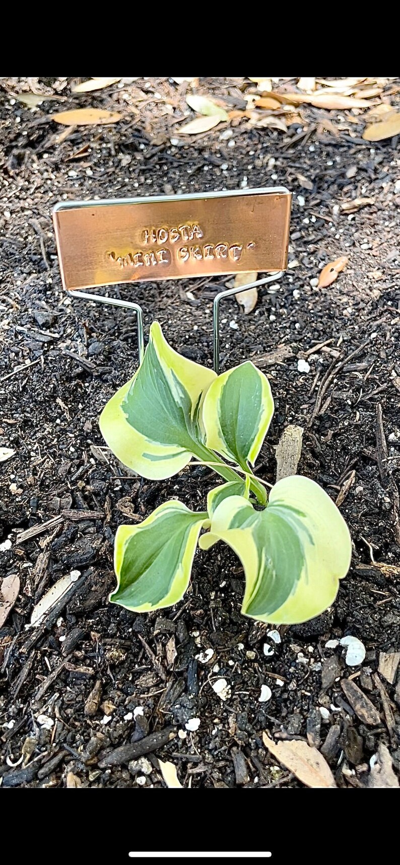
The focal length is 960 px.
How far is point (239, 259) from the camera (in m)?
0.37
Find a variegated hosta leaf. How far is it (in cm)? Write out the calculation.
Pixel: (157, 412)
Edges: (140, 474), (159, 325)
Span in pixels = √((159 - 140)² + (474 - 325)²) = 150 px
Actual span ≈ 5.2 cm
Depth = focal length × actual span / span in pixels = 960 × 5.2 / 150 = 33.3 cm
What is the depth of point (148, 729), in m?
0.32
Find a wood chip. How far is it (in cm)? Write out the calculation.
Pixel: (138, 748)
Edges: (98, 766), (175, 732)
Span in pixels = √((175 - 98)² + (766 - 732)²) = 84 px
Actual span ≈ 2.7 cm
Depth = focal length × actual span / span in pixels = 960 × 2.7 / 84 = 30.9 cm
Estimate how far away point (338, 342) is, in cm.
44.0
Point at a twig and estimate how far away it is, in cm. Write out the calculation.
Pixel: (330, 378)
Edges: (308, 425), (368, 339)
Span in pixels = √((368 - 308)² + (425 - 339)²) = 105 px
Actual span ≈ 4.6 cm
Depth = focal length × actual span / span in pixels = 960 × 4.6 / 105 = 42.1 cm
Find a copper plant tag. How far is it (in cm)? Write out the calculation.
Pixel: (172, 237)
Edges: (58, 245), (288, 226)
Span in pixels = √((288 - 58)² + (245 - 226)²) = 231 px
Actual span ≈ 8.5 cm
Depth = focal length × actual span / span in pixels = 960 × 8.5 / 231 = 35.3 cm
